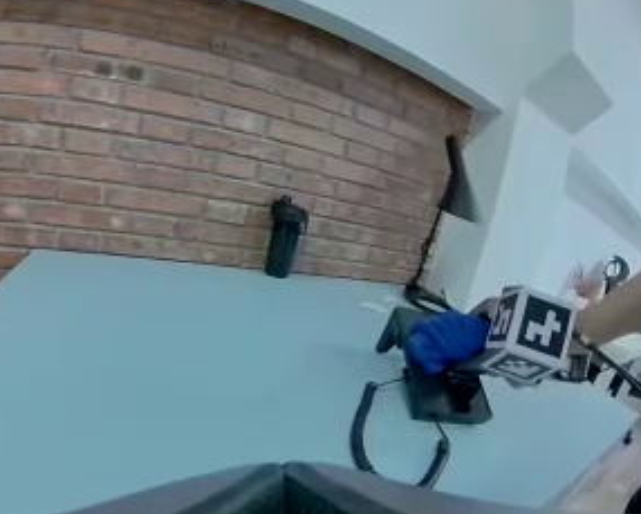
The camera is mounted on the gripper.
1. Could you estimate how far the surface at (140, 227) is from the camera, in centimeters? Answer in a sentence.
The camera is 75.3 cm from the surface at (140, 227).
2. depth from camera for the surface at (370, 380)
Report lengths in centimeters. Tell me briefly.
Roughly 48.5 cm from the viewpoint.
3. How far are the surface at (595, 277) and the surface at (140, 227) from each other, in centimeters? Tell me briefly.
Somewhere around 253.3 cm.
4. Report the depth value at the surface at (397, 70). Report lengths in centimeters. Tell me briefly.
Roughly 98.0 cm.
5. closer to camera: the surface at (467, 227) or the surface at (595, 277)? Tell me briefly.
Should be the surface at (467, 227).
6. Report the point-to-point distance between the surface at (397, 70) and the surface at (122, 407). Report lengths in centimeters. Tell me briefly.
Roughly 109.2 cm in a straight line.
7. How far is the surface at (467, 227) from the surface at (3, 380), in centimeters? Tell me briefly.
125.6 cm or so.
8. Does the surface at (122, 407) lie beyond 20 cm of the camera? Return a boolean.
true
